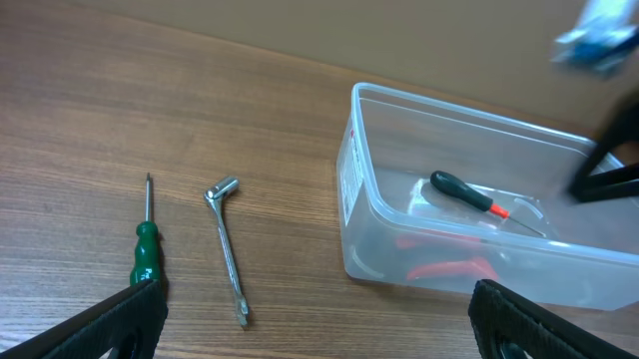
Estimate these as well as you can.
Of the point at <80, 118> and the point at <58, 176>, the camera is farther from the point at <80, 118>.
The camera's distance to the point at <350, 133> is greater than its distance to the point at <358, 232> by 0.041 m.
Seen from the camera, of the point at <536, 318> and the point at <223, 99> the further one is the point at <223, 99>.
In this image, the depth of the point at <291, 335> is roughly 0.233 m.
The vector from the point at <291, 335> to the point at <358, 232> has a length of 0.091 m.
